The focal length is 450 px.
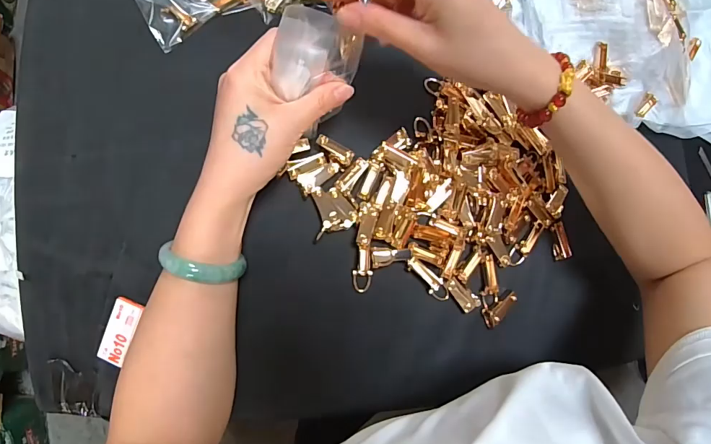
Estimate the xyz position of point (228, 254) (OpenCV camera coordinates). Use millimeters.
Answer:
(-83, 21, 281)

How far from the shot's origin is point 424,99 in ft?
1.185

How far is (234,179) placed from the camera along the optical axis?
0.270m

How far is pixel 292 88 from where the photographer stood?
0.272 meters

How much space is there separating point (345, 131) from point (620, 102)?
0.914 feet

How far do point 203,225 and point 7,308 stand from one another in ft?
0.884

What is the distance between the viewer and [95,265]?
307mm

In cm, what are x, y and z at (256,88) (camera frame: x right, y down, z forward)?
(-5.9, -8.4, 26.3)

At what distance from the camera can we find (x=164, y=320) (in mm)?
261

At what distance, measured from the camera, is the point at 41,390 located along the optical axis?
292 millimetres

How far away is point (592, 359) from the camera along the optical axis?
1.167 ft

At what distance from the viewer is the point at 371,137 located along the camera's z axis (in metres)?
0.348

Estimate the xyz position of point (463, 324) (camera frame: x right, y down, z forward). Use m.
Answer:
(0.089, 0.079, 0.341)

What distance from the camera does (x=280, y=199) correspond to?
0.333m
